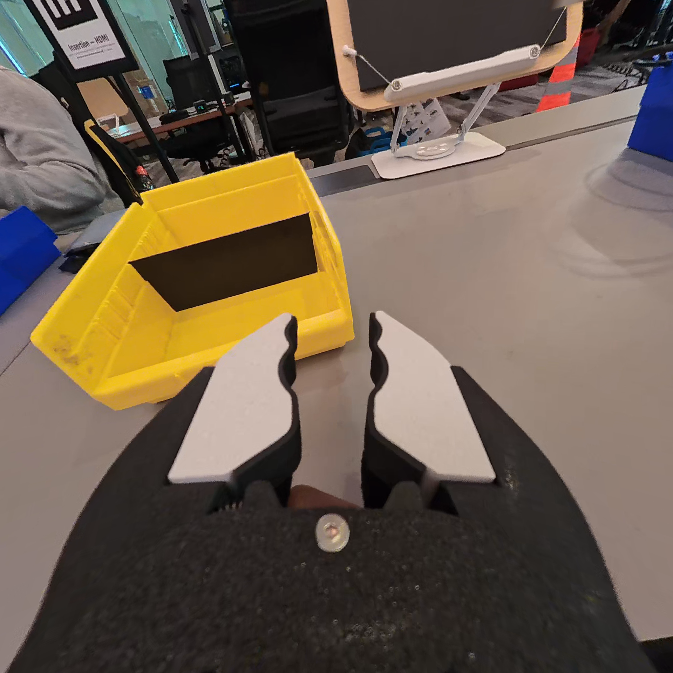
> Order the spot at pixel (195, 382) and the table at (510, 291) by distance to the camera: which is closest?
the spot at pixel (195, 382)
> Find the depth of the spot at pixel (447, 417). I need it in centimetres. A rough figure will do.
7 cm
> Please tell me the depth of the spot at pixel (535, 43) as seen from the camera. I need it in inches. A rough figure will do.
15 in
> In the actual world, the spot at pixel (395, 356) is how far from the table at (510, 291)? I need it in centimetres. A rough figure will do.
24 cm
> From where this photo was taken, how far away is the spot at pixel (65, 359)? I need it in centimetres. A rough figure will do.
20 cm
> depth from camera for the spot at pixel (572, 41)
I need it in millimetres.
397 mm
